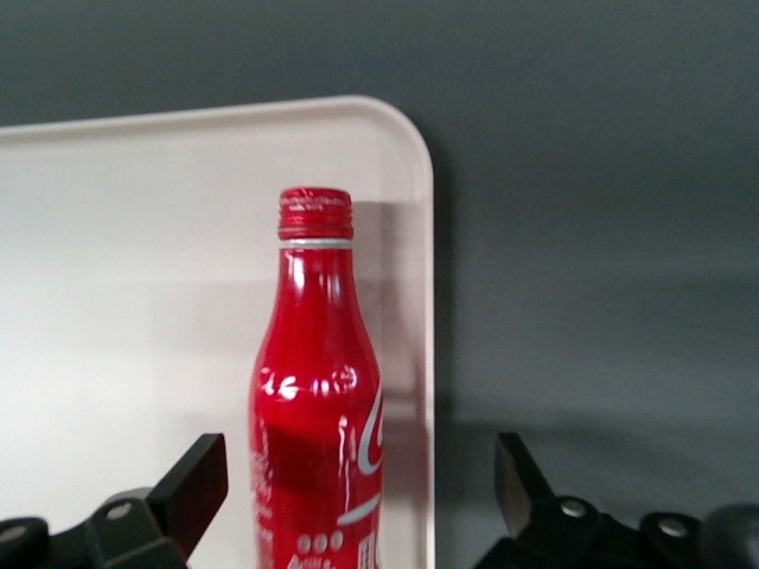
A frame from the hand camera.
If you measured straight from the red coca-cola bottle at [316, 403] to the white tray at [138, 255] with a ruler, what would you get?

135 mm.

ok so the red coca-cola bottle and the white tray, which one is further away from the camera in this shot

The white tray.

